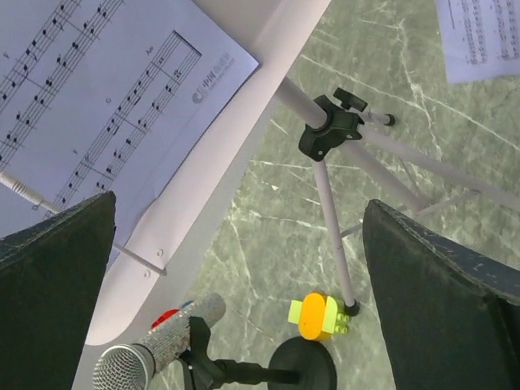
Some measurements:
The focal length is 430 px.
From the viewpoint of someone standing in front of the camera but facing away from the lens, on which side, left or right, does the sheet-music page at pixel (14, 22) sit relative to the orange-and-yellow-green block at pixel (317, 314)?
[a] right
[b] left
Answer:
b
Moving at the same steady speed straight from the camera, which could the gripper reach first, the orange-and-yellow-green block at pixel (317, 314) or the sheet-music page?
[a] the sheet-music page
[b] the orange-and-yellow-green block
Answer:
a
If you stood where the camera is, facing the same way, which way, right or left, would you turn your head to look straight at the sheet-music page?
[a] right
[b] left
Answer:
b
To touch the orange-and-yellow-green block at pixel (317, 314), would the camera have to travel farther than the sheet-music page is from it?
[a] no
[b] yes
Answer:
b
